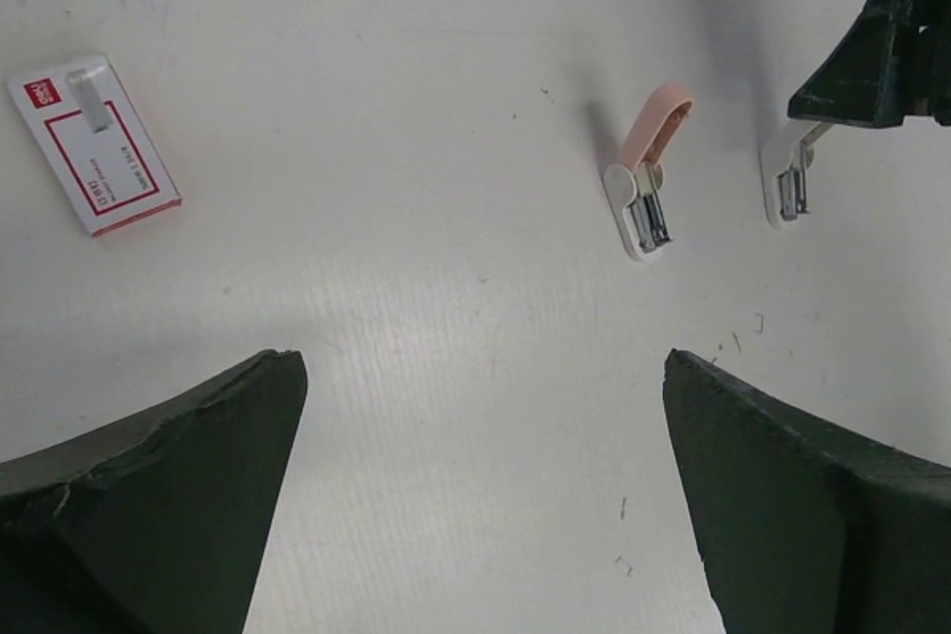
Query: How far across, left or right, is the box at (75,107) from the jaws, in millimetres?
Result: left by 168
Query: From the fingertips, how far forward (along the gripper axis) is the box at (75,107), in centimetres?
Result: 13.5
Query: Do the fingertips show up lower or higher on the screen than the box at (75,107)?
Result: lower
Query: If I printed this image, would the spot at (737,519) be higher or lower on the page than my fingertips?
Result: lower
